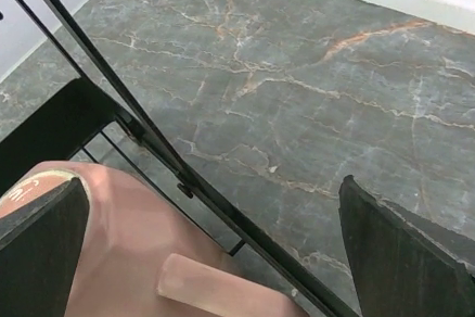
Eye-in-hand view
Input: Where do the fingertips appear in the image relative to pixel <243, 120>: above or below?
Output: below
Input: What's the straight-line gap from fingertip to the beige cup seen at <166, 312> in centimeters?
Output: 5.3
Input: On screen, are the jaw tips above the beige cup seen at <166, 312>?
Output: yes
